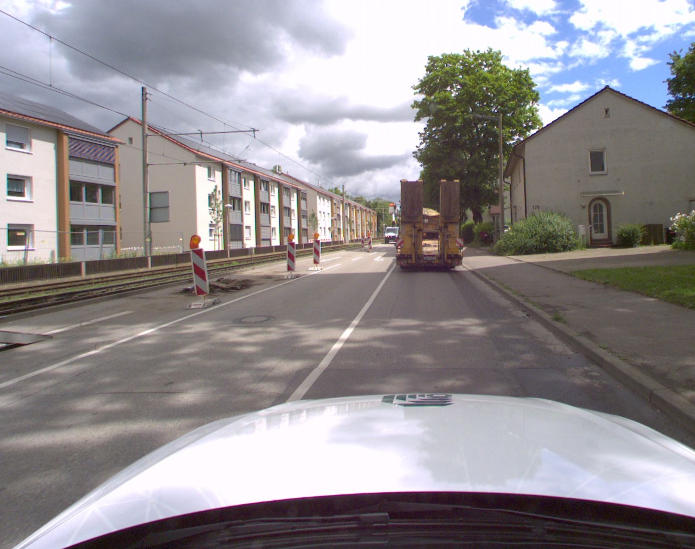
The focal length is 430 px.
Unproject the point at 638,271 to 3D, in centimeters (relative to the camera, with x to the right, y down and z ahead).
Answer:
(796, -5, 1073)

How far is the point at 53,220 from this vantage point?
27.2m

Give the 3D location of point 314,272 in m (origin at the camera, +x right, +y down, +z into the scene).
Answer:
(-1.15, -0.13, 17.72)

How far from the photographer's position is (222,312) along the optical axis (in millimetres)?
9152

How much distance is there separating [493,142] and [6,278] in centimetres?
3143

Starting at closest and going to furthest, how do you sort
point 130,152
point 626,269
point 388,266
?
point 626,269 → point 388,266 → point 130,152

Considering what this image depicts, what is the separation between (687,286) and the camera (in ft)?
24.4

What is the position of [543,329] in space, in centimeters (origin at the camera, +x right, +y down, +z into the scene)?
(310, 85, 648)

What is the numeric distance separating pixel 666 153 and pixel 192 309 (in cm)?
2390

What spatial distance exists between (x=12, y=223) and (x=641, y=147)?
110 ft

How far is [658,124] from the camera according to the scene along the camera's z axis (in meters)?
20.3

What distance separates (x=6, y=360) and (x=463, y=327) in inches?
245

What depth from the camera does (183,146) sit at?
37.9 meters

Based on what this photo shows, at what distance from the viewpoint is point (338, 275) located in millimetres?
16181

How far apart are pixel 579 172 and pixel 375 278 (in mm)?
14921

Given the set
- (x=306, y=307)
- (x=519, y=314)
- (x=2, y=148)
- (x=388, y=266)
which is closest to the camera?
(x=519, y=314)

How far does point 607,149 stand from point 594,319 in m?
19.8

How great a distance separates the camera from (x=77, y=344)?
696 centimetres

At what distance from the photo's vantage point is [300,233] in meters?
62.4

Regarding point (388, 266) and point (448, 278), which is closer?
point (448, 278)

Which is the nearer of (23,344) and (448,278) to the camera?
(23,344)

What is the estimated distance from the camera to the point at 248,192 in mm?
47215

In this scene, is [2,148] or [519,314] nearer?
[519,314]
